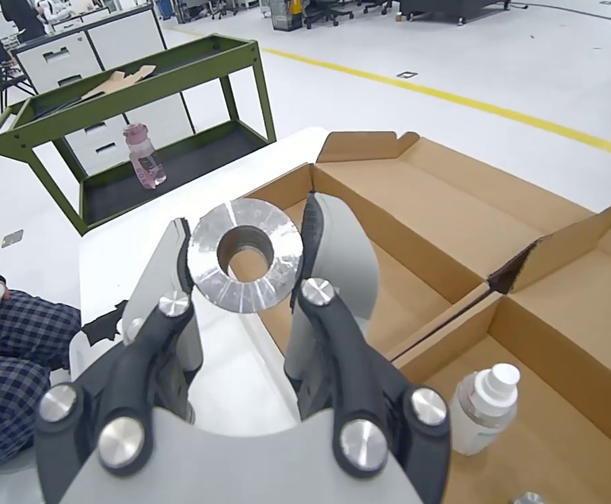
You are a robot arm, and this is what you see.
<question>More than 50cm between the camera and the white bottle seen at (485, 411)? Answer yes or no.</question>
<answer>no</answer>
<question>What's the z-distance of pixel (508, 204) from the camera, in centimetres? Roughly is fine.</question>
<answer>51cm</answer>
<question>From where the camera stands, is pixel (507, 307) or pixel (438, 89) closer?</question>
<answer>pixel (507, 307)</answer>
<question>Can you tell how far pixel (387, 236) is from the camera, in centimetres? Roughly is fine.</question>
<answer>45cm</answer>
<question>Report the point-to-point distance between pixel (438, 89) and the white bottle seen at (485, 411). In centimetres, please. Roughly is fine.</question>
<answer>237cm</answer>
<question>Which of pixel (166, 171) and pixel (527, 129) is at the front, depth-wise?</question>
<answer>pixel (166, 171)</answer>
